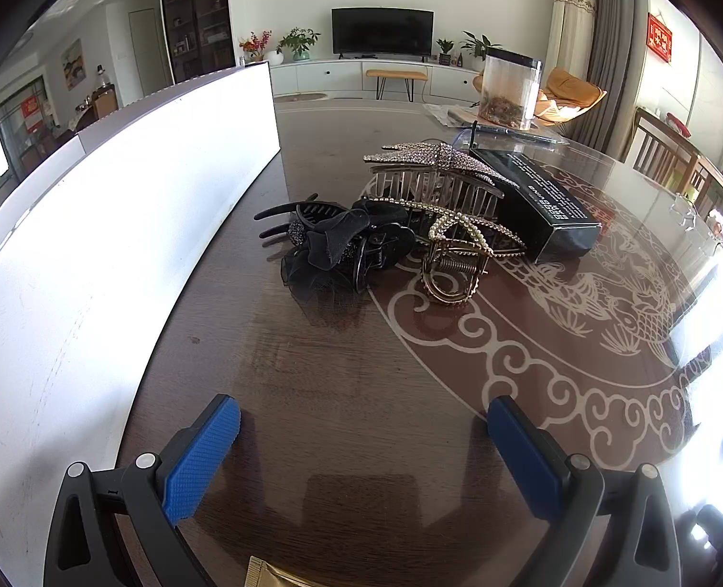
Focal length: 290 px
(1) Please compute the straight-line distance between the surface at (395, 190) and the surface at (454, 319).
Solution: 8.0 cm.
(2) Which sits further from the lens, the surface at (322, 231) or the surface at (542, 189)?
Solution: The surface at (542, 189).
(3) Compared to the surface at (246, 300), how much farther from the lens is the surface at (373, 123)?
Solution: 18.5 cm.
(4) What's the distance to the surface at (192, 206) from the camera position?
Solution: 15.4 cm.
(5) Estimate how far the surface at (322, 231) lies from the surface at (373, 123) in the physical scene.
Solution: 27.6 cm.
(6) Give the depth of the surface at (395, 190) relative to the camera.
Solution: 16.2 cm.
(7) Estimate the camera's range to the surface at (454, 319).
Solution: 14.2 cm.
